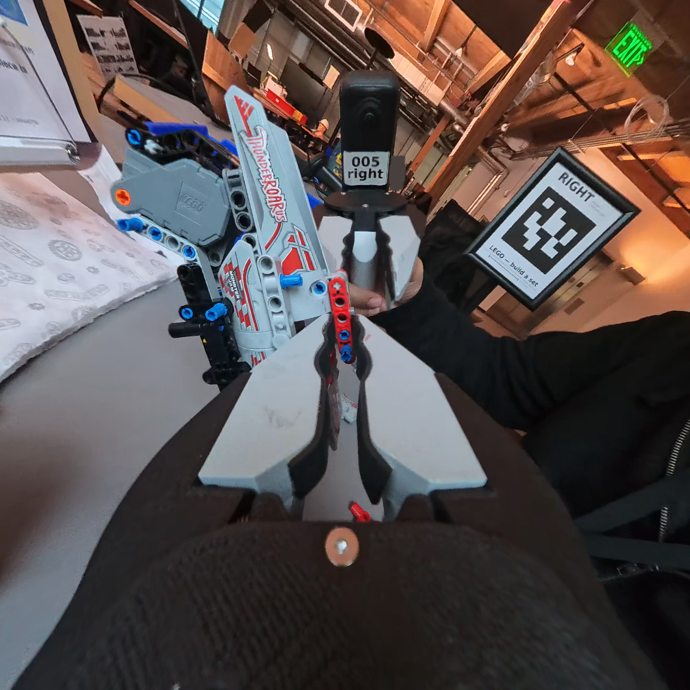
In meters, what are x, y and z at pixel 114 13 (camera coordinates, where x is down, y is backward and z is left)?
(-2.647, -2.311, 1.843)

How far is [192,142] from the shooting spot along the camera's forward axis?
0.395ft

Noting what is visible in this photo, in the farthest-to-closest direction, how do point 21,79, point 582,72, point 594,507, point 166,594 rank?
point 582,72 > point 594,507 > point 21,79 > point 166,594

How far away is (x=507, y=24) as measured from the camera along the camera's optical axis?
2.768 m

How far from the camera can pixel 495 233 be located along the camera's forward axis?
0.754m

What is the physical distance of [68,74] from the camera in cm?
24.4

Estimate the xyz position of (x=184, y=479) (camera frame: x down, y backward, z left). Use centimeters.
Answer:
(3.0, -6.4, 3.6)

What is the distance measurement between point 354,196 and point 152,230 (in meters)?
0.184

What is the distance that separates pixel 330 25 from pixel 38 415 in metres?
7.043

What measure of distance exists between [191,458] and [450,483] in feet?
0.195

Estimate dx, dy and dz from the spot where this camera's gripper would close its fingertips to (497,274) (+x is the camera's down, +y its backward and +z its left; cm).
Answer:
(-17.5, -62.5, -40.9)

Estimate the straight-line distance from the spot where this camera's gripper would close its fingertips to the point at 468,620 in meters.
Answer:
0.125

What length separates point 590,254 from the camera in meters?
0.717

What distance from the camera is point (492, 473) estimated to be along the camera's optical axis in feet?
0.215

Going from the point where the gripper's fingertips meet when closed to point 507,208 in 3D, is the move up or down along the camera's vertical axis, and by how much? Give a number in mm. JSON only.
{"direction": "up", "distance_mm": 332}

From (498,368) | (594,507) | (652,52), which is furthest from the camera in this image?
(652,52)

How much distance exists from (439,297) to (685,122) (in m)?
4.635

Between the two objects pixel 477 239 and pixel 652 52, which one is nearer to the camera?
pixel 477 239

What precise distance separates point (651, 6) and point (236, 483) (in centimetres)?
475.6

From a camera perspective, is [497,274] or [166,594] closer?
[166,594]

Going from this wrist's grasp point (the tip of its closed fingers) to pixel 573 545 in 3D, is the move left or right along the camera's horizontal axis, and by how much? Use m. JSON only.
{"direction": "right", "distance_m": 0.043}

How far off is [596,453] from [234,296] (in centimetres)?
37.8

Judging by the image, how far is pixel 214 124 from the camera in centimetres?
67.9

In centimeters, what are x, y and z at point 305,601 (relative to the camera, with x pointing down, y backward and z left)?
(3.9, -4.4, 0.6)

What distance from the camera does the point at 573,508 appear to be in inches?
11.53

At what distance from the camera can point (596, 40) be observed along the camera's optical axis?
8.998ft

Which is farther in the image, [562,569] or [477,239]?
[477,239]
